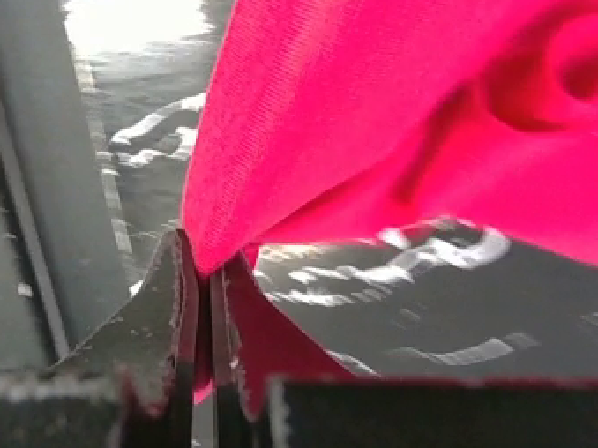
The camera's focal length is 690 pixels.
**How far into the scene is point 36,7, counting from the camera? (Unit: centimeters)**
22.6 centimeters

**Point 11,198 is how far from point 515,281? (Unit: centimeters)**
19.4 centimeters

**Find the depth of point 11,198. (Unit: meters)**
0.253 meters

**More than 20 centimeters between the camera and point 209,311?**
No

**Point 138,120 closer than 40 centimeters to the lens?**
Yes

